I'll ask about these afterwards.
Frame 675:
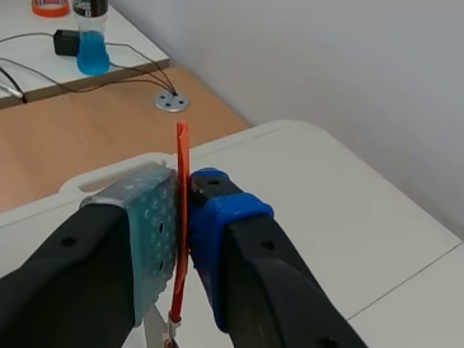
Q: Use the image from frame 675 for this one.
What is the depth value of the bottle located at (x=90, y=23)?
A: 102.4 centimeters
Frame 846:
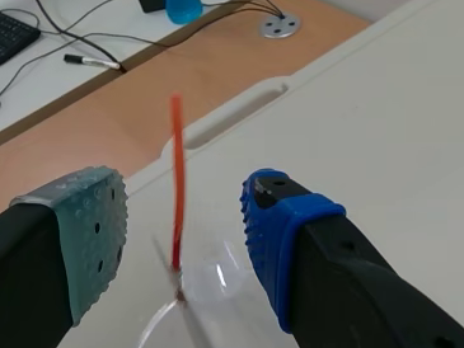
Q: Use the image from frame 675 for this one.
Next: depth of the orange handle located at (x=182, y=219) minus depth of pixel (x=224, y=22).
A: -86.4 centimeters
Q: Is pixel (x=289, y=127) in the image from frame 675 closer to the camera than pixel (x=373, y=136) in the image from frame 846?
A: no
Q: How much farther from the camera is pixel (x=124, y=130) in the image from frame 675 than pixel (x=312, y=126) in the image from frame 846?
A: 57.7 centimeters
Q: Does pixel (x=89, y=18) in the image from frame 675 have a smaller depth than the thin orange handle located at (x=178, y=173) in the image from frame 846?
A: no
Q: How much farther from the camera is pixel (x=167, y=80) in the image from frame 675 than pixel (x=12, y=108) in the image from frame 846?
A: 22.2 centimeters
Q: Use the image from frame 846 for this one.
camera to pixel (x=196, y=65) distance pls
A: 87.1 centimeters
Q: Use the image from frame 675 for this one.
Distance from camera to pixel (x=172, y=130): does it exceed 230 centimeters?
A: no
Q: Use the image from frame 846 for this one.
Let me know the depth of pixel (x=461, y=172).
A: 33.8 centimeters
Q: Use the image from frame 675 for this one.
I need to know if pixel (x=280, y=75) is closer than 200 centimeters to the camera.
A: yes
